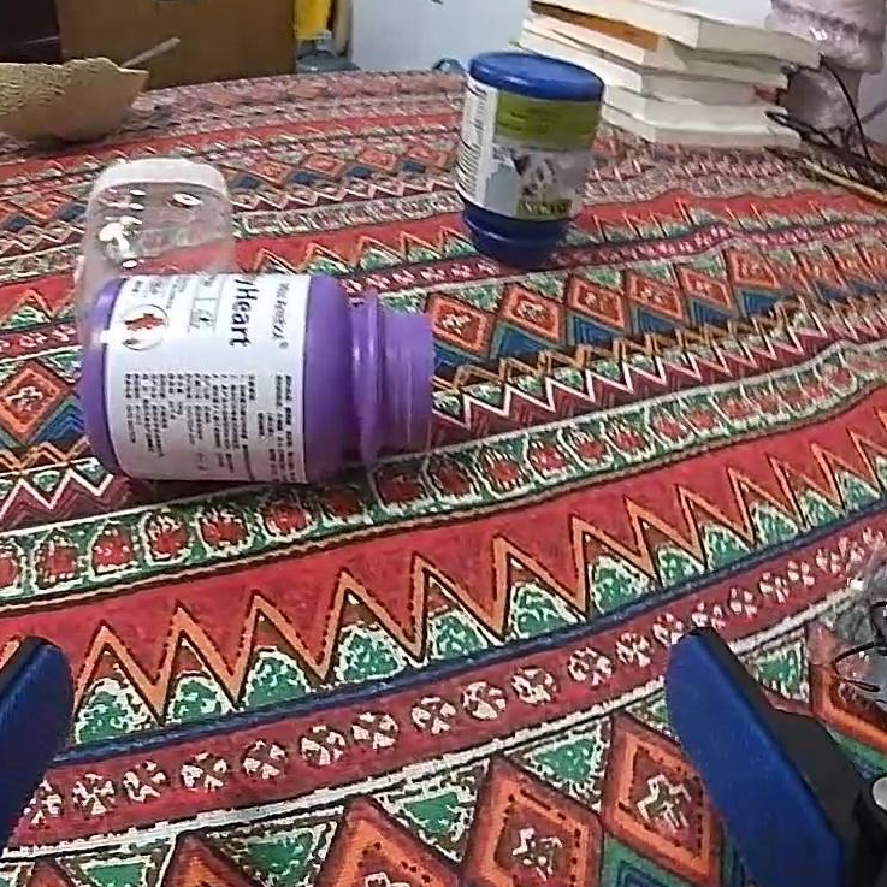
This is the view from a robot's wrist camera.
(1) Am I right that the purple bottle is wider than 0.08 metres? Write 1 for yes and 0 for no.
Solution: 0
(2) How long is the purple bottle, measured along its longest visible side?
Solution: 0.097 metres
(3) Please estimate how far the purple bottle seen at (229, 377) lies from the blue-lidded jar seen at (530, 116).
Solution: 0.187 metres
